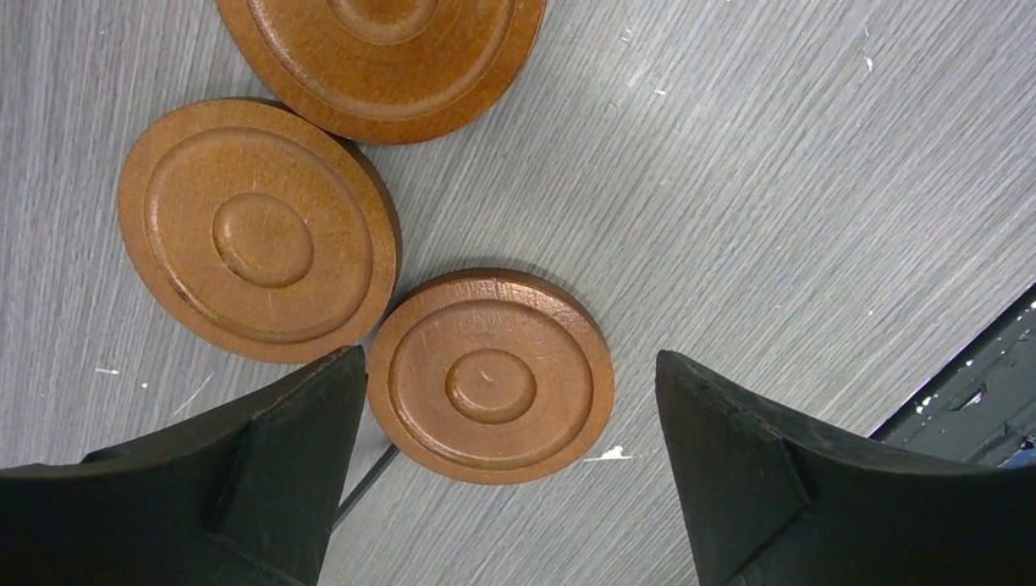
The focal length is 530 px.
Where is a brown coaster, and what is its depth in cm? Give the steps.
Pixel: (257, 213)
Endpoints: (125, 165), (390, 298)
Span in the image = √((390 − 125)² + (298 − 165)²) = 297 px
True span ≈ 10.9 cm
Distance from the camera = focal length × true span ÷ span in the image = 530 × 10.9 ÷ 297 = 19.5 cm
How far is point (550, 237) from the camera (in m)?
0.213
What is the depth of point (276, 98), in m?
0.193
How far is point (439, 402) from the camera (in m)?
0.240
